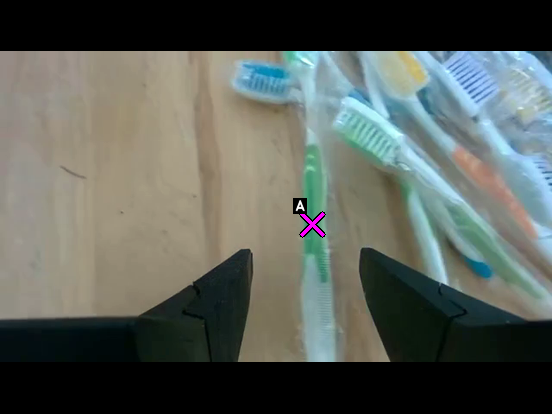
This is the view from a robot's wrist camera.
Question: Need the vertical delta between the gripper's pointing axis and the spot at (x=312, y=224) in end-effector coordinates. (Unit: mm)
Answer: 5 millimetres up.

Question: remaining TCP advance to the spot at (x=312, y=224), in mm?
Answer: 23 millimetres.

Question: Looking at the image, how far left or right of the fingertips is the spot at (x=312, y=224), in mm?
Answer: 6 millimetres to the right.

